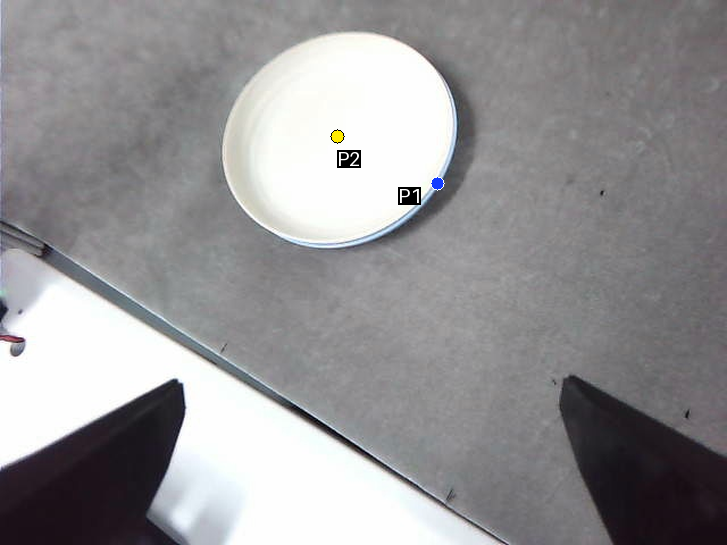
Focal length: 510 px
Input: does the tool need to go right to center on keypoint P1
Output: yes
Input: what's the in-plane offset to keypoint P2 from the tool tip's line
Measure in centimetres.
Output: left by 3.1 cm, then up by 1.8 cm
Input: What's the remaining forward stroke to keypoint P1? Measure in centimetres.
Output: approximately 29.4 cm
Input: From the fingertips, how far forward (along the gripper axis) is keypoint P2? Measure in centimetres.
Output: approximately 37.1 cm
